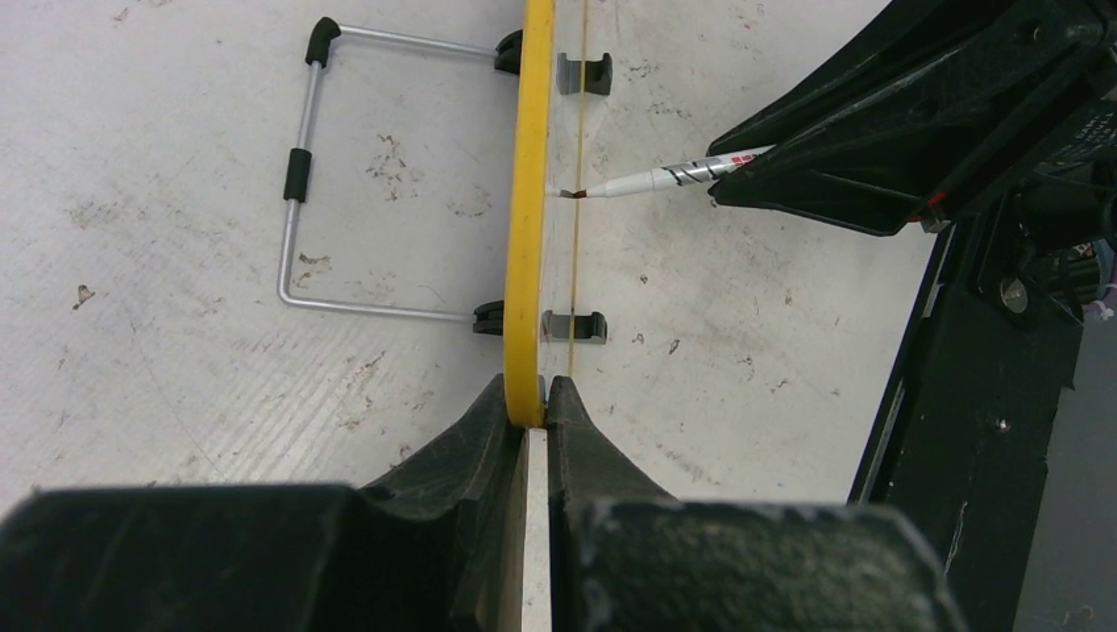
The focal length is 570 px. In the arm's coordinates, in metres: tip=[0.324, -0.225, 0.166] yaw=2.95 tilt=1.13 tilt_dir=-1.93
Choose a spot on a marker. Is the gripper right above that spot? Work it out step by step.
Marker: pixel (665, 175)
Going straight down, the gripper lands at: (445, 416)
Gap right in the picture ≈ 0.075 m
Gap up in the picture ≈ 0.099 m
Picture right, in the arm's axes = (cos(yaw), sin(yaw)) = (cos(2.95), sin(2.95)) = (-0.982, 0.190)
Picture up, in the arm's axes = (-sin(yaw), cos(yaw)) = (-0.190, -0.982)
Move = gap right * picture right + gap up * picture up = 0.075 * (-0.982, 0.190) + 0.099 * (-0.190, -0.982) = (-0.092, -0.083) m
Target = tip + move = (0.324, -0.225) + (-0.092, -0.083) = (0.232, -0.308) m
Length of the move = sqrt((-0.092)^2 + (-0.083)^2) = 0.124 m
Lined up (within 0.02 m)? 0.124 >= 0.02, so no
